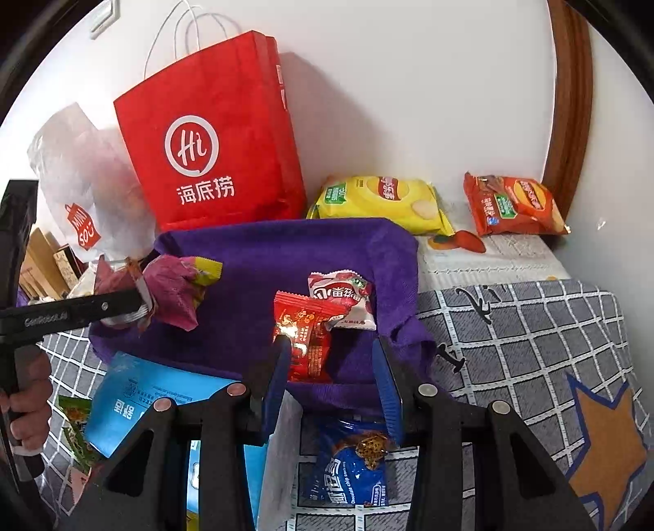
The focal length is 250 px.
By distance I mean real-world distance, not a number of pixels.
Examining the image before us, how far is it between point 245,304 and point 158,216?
0.230m

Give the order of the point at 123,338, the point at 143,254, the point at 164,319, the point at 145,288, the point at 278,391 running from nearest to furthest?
the point at 278,391 → the point at 145,288 → the point at 164,319 → the point at 123,338 → the point at 143,254

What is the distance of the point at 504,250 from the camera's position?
28.2cm

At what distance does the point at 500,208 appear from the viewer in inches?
11.62

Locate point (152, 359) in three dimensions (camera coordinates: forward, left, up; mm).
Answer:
(143, 131, -60)

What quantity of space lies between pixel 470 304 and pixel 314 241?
0.187 metres

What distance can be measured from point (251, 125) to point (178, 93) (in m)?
0.109

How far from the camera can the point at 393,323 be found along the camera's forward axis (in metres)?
0.172

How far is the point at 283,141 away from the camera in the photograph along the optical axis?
0.904 feet

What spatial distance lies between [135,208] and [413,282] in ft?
1.381

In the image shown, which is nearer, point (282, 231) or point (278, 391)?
point (278, 391)

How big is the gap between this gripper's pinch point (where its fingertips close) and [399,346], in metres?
0.051

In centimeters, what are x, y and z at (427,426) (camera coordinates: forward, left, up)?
(6.5, -3.0, -4.7)

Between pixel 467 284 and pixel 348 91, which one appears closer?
pixel 467 284

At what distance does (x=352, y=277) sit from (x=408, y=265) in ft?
0.180

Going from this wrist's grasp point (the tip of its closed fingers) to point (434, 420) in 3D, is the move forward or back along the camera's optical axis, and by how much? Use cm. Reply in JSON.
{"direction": "back", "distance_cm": 6.6}

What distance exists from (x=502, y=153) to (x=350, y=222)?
30.9 cm

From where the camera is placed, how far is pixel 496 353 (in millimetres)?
171

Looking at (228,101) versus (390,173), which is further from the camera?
(390,173)

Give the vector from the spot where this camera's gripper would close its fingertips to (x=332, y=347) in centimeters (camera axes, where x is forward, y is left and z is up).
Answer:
(6.5, 0.1, -1.9)

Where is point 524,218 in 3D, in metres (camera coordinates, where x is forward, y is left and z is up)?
(0.287, -0.286, 0.089)

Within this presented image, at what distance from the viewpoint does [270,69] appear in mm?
206

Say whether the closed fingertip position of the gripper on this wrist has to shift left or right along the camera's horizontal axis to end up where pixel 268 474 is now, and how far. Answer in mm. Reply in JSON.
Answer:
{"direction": "left", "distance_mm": 31}

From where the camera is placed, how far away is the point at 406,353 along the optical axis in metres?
0.152

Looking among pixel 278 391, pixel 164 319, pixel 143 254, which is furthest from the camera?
pixel 143 254

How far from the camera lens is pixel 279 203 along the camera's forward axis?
29.6 cm

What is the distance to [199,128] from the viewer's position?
0.744 feet
